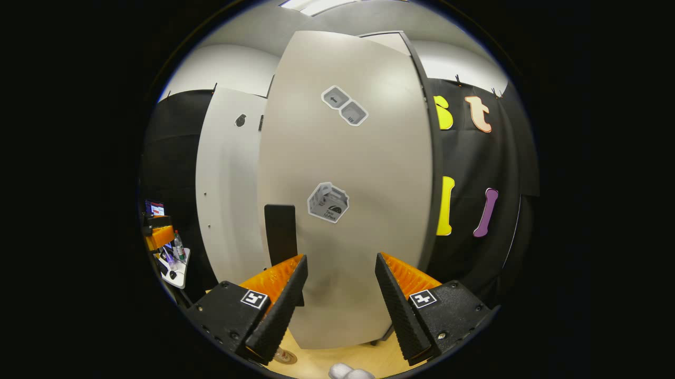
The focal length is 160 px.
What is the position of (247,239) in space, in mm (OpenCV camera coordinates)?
(-283, 132, 428)

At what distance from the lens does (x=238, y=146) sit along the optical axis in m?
0.38

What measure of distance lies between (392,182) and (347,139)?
3.49 inches

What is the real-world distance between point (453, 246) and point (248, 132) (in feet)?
3.43

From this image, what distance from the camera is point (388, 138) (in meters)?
0.20

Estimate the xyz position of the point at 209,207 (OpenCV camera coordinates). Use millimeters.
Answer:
(-356, 16, 327)

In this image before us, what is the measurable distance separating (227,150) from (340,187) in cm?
38.7

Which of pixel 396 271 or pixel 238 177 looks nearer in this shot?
pixel 396 271

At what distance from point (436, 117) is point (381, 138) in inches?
4.64

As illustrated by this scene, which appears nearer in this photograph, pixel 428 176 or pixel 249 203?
pixel 428 176

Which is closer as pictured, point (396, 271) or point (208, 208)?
point (396, 271)

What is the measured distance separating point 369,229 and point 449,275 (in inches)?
34.51

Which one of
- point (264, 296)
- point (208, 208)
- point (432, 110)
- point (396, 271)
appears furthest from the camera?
point (208, 208)

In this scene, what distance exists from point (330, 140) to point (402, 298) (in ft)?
0.65

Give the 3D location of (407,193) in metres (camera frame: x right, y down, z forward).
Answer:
(0.100, -0.013, 0.213)

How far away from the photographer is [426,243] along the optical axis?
22.1 cm

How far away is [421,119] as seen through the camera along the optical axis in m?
0.19

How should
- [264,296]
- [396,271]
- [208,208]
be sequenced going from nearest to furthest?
1. [264,296]
2. [396,271]
3. [208,208]

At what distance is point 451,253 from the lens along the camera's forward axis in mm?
636

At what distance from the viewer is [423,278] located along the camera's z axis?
0.09m

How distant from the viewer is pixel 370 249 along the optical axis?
0.22 meters

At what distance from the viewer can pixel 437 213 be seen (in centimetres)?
20.7

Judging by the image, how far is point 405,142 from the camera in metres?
0.20
